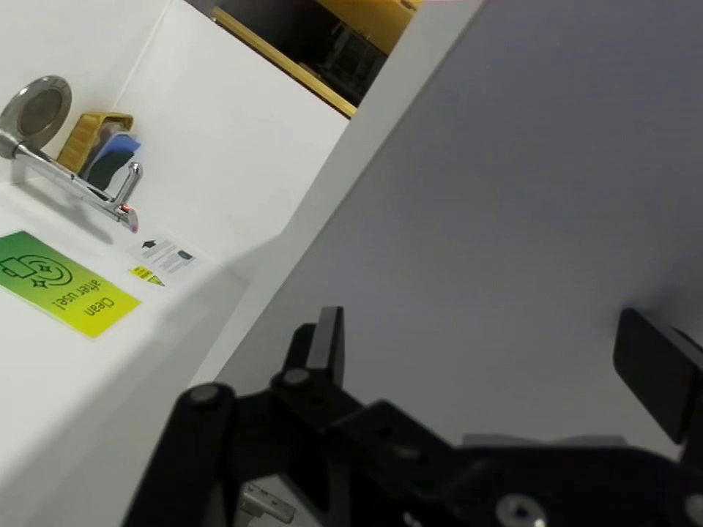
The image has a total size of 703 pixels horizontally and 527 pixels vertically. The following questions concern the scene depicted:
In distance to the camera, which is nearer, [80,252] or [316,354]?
[316,354]

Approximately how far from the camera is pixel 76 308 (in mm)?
1021

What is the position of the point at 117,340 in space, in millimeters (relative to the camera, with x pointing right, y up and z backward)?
(-458, -152, -1014)

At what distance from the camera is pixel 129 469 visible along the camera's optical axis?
2.559 ft

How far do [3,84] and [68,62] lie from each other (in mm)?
184

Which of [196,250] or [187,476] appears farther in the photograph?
[196,250]

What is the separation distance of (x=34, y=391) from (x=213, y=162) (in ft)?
2.83

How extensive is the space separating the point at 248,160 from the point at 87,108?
1.403 feet

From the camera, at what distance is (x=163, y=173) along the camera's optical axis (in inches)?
60.13

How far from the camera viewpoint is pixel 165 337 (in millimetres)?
1114

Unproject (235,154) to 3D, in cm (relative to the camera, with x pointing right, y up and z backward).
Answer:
(-33.8, 32.1, -149.1)

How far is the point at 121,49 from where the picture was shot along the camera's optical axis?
4.372 ft

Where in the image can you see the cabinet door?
(533, 183)

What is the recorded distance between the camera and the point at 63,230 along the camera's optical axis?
4.044 ft

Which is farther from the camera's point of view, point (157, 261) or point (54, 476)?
point (157, 261)

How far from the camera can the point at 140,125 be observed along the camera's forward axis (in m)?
1.50

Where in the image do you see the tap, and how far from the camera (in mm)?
(66, 176), 1214 mm

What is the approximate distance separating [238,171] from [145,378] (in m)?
0.73

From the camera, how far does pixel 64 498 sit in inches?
27.02
